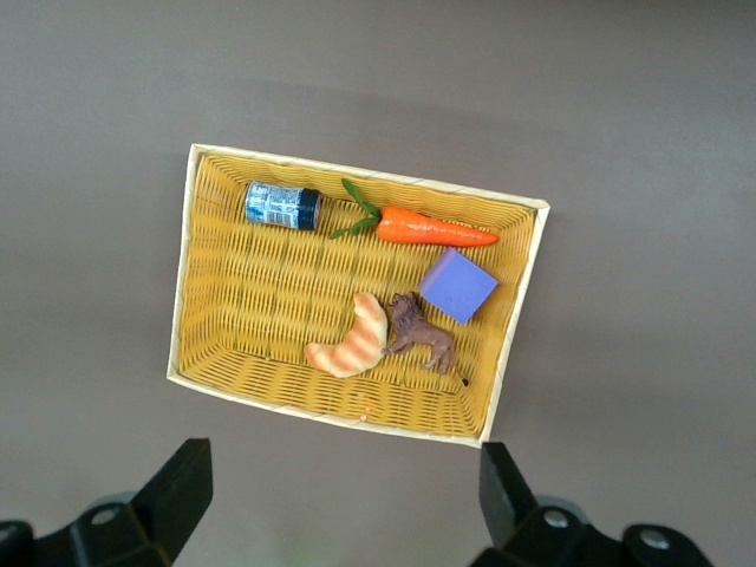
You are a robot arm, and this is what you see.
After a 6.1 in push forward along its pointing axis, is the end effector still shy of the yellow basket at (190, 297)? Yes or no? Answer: Yes
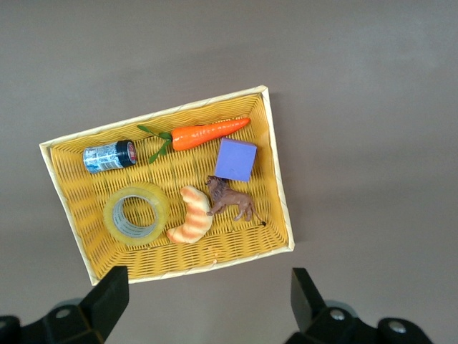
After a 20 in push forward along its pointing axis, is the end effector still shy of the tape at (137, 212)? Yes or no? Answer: No
